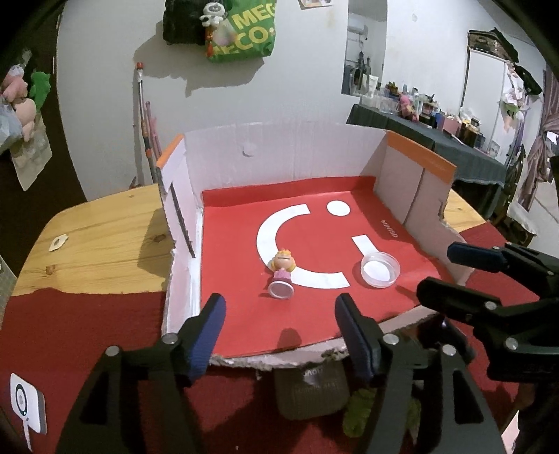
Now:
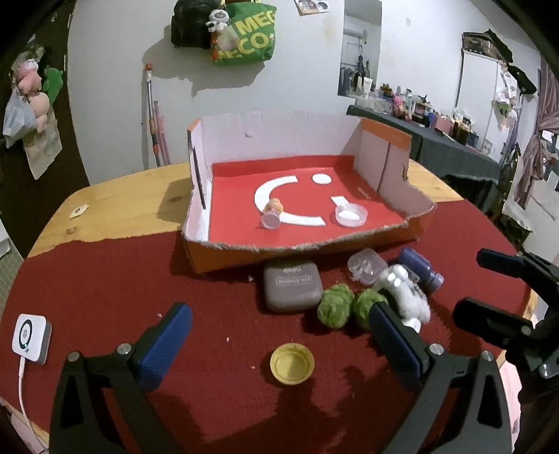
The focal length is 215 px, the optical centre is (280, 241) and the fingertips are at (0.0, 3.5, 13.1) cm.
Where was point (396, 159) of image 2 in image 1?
[432, 191]
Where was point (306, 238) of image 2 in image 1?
[326, 310]
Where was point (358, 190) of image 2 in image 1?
[383, 225]
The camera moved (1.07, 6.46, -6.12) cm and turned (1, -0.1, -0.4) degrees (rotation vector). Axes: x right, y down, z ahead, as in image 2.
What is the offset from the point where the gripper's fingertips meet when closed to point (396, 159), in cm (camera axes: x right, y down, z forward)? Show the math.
Match in image 1: (432, 191)
Lens distortion: too large to triangulate
Estimated depth ≈ 26.4 cm
Right of the camera ≈ 17.0 cm
Down from the camera ≈ -12.0 cm
Offset = (right, down, depth) − fingertips = (17.0, -12.0, 26.4) − (0.0, 3.5, 13.1) = (17.0, -15.5, 13.3) cm
Between the fingers? no
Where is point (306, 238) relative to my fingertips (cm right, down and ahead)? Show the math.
Match in image 1: (326, 310)
Lens distortion: small
Without the rotation = (326, 310) rotated by (-1, 0.1, 0.4) degrees = (326, 315)
Disparity in y = 315 − 238 = 77 px
Pixels from centre = 315 − 241 = 74 px
Depth = (focal length × move down − pixels from centre × move ahead) ÷ disparity = (215 × 6.46 − 74 × (-6.12)) ÷ 77 = (1388.9 − (-452.88)) ÷ 77 = 1841.78 ÷ 77 = 23.9 cm
Right of the camera = (x − centre x) × depth ÷ focal length = (306 − 280) × 23.9 ÷ 215 = 2.9 cm
Down from the camera = (y − centre y) × depth ÷ focal length = (238 − 241) × 23.9 ÷ 215 = -0.3 cm
Offset = (right, down, depth) − fingertips = (2.9, -0.3, 23.9) − (0.0, 3.5, 13.1) = (2.9, -3.8, 10.8) cm
Between the fingers? no
